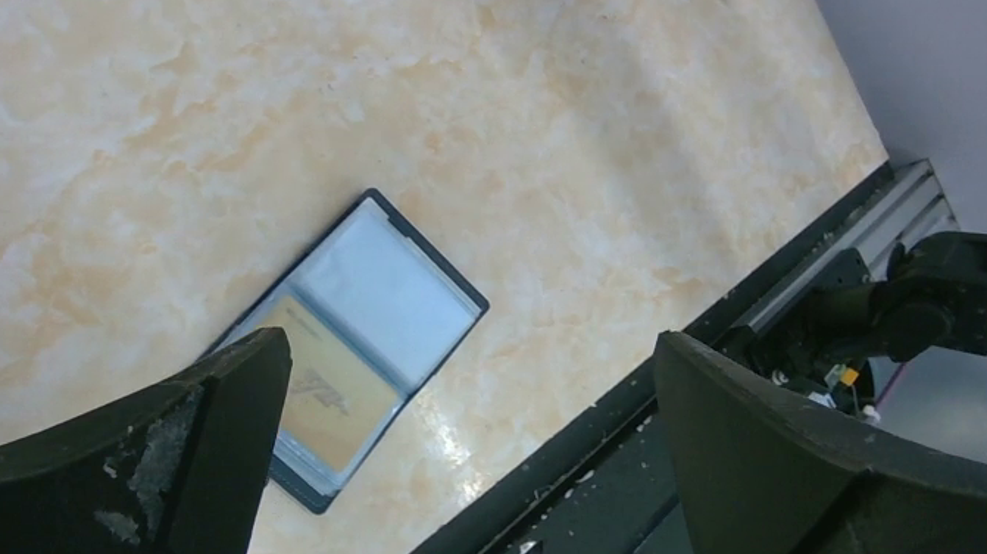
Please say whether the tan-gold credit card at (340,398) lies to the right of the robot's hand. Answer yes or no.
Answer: No.
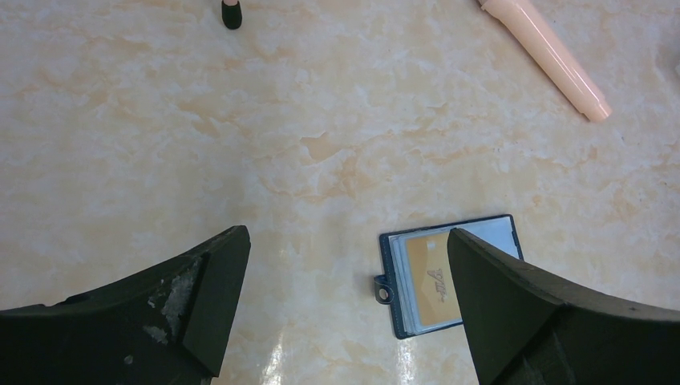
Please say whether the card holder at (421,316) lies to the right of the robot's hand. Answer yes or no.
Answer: Yes.
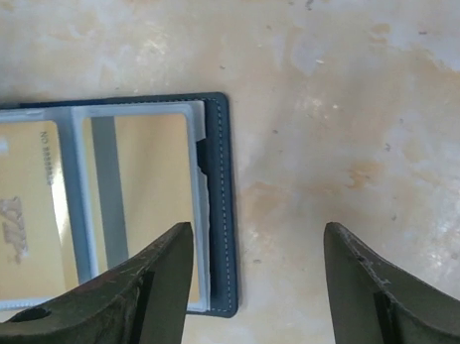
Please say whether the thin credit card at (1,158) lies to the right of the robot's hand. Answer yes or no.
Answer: No.
